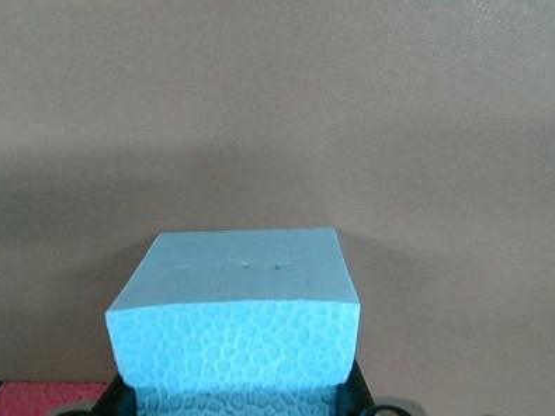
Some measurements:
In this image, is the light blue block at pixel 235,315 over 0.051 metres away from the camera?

yes

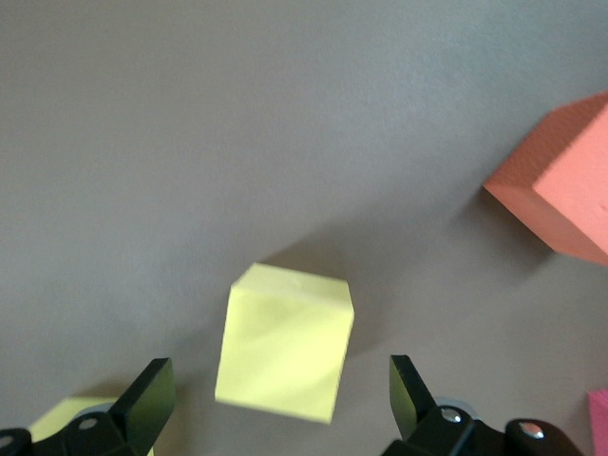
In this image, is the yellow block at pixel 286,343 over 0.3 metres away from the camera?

no

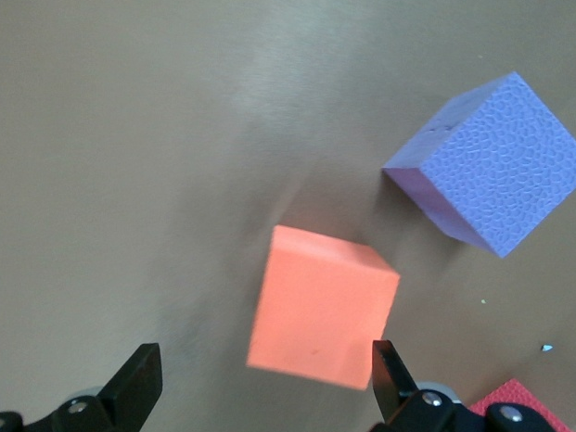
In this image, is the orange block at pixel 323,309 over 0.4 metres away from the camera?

no

